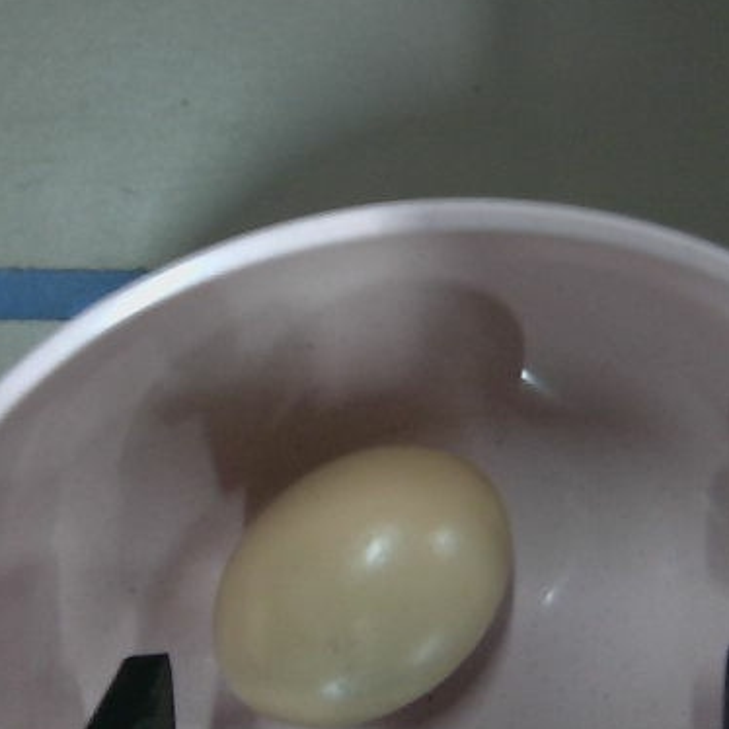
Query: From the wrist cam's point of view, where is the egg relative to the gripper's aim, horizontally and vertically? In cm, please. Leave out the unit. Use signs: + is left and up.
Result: (1.4, 2.1)
